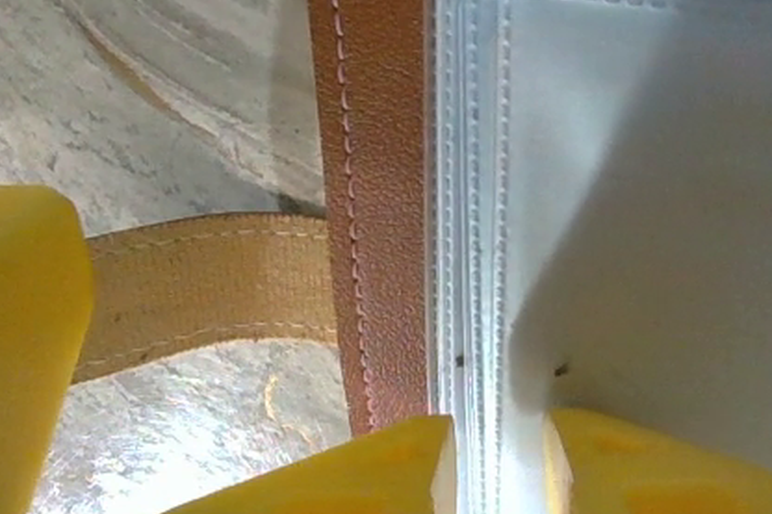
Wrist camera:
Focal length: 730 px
To line up on the strap @ (x=219, y=277), the camera view shows the gripper should go up.
The forward distance from the fingertips along the tool axis to the strap @ (x=219, y=277) is 20 millimetres.
The card holder @ (x=767, y=225) lies roughly 44 millimetres from the fingertips.
The lateral offset of the strap @ (x=219, y=277) from the gripper fingertips is 41 millimetres to the left.
